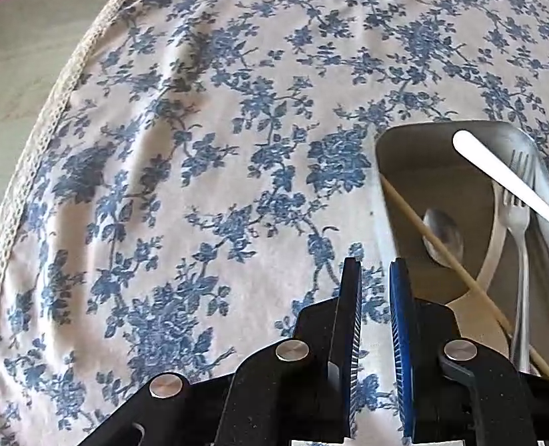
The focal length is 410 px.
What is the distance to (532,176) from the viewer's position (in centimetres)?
24.4

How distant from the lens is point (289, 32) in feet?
1.396

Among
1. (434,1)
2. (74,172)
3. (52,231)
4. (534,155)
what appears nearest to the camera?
(534,155)

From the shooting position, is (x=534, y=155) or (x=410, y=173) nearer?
(x=534, y=155)

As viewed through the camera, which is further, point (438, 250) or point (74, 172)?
point (74, 172)

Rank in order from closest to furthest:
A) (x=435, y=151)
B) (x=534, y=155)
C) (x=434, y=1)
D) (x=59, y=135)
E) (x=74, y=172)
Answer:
(x=534, y=155)
(x=435, y=151)
(x=74, y=172)
(x=59, y=135)
(x=434, y=1)

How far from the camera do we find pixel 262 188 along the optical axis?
1.055 feet

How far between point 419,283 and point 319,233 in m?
0.080

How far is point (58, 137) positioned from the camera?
38.2 centimetres

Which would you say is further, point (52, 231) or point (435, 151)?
point (52, 231)

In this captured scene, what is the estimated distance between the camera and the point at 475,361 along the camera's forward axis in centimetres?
7.0

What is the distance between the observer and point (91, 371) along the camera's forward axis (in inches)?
10.19

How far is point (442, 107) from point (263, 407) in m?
0.347

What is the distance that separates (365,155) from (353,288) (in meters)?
0.240

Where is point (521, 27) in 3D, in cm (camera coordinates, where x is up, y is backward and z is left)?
(24.7, -40.5, -30.4)

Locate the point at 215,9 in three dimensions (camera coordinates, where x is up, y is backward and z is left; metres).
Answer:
(0.263, -0.468, 0.088)

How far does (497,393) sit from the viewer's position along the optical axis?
2.41 inches

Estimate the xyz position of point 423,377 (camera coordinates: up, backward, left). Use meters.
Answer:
(-0.032, -0.074, -0.028)

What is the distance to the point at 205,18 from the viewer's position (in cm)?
45.7

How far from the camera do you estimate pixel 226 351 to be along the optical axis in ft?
0.855

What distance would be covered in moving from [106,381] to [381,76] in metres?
0.357

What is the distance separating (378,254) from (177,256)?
0.146 m

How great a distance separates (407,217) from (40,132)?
381 millimetres
